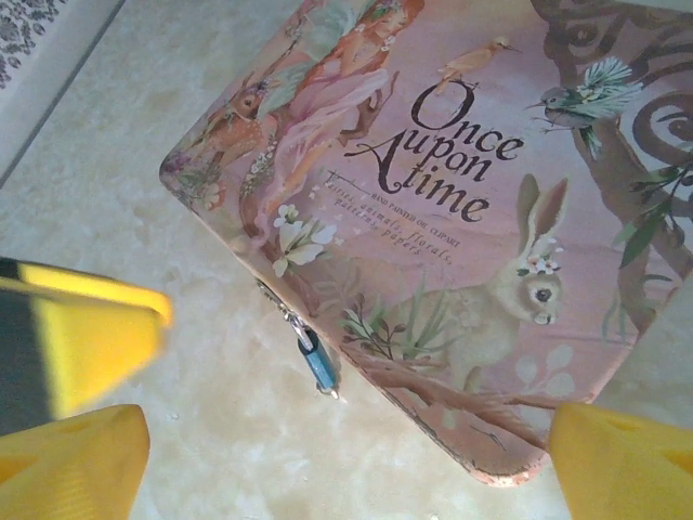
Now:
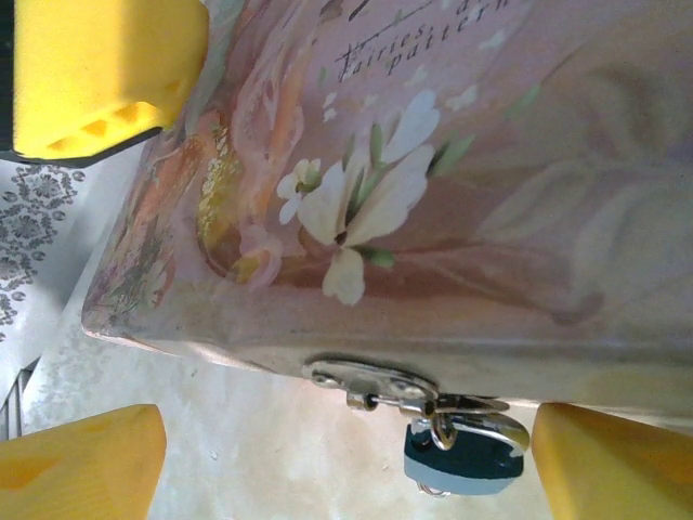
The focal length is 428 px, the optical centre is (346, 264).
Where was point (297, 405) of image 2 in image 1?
[249, 371]
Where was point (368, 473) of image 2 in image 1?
[306, 402]
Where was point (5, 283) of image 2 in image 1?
out of view
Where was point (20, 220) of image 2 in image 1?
out of view
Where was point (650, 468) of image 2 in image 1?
on the gripper
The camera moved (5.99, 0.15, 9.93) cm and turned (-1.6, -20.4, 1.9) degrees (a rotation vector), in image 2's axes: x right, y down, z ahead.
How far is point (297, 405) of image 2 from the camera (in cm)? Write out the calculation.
Match in image 1: (249, 371)
Lens distortion: small
Corrected for the turn = (249, 371) rotated by (1.6, 20.4, -1.9) degrees = (407, 357)
Parallax in x = 407 − 297 = 110 px
Pixels from centre = 407 − 346 = 61 px
Depth = (focal length × move right − pixels from centre × move ahead) / parallax = (428 × 5.99 − 61 × 9.93) / 110 = (2563.72 − 605.73) / 110 = 1957.99 / 110 = 17.8 cm
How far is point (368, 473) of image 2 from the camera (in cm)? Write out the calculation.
Match in image 1: (306, 402)
Lens distortion: small
Corrected for the turn = (306, 402) rotated by (1.6, 20.4, -1.9) degrees = (465, 392)
Parallax in x = 465 − 368 = 97 px
Pixels from centre = 465 − 346 = 119 px
Depth = (focal length × move right − pixels from centre × move ahead) / parallax = (428 × 5.99 − 119 × 9.93) / 97 = (2563.72 − 1181.67) / 97 = 1382.05 / 97 = 14.2 cm
